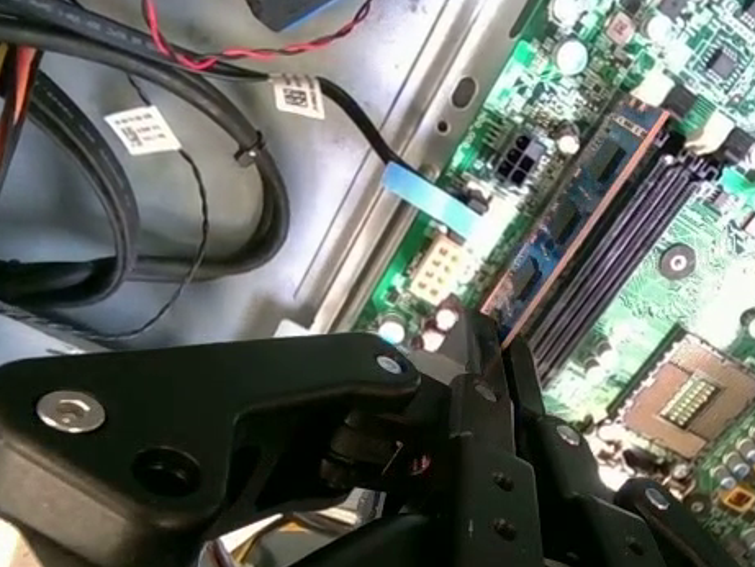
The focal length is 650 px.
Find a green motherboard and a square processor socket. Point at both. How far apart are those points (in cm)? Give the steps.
Green motherboard: pixel (754, 366), depth ≈ 23.1 cm
Square processor socket: pixel (696, 390), depth ≈ 23.4 cm
Difference in the image plane ≈ 2.1 cm
Depth difference = 23.4 − 23.1 = 0.3 cm
Distance = √(difference in the image plane² + depth difference²) = √(2.1² + 0.3²) = 2.1 cm
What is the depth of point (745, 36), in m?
0.180
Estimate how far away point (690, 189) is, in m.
0.194
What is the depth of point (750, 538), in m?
0.266
